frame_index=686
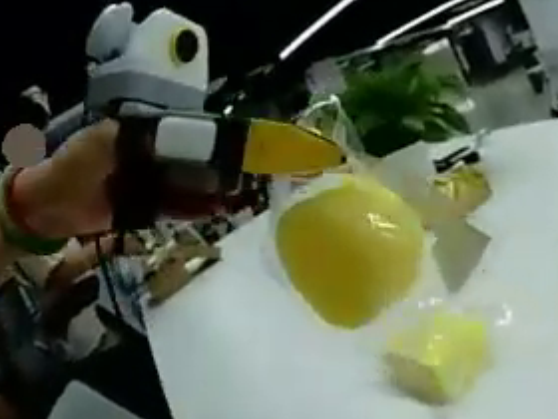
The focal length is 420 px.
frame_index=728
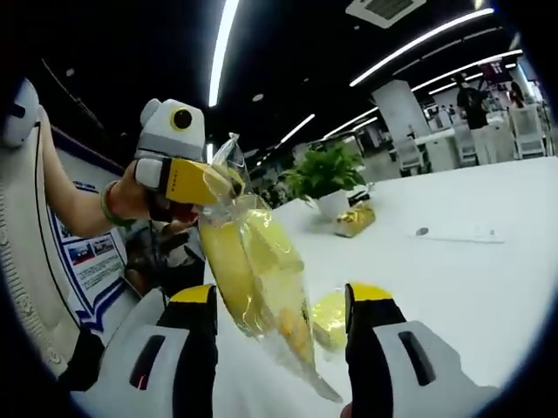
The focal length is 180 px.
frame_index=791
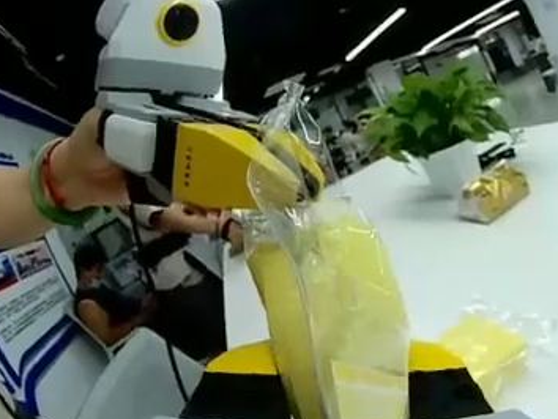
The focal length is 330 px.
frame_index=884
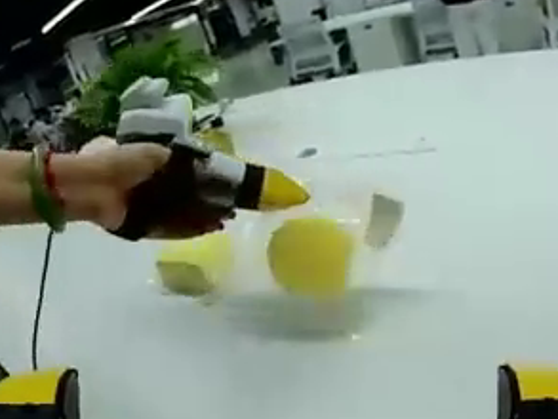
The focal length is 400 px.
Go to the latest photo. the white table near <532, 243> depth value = 348 millimeters
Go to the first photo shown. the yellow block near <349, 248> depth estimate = 208 millimeters
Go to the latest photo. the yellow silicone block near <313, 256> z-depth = 355 millimeters
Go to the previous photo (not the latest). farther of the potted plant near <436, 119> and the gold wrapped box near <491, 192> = The potted plant
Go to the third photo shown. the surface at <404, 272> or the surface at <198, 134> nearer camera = The surface at <198, 134>
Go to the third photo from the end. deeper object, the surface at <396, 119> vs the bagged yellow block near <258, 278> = The surface at <396, 119>
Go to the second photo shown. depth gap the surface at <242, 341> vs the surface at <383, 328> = 251 millimeters
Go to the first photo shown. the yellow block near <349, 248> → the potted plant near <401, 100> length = 702 millimeters
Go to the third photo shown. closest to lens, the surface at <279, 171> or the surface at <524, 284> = The surface at <279, 171>
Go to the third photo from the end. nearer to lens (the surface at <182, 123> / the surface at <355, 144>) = The surface at <182, 123>
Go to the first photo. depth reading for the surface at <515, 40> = 4613 millimeters
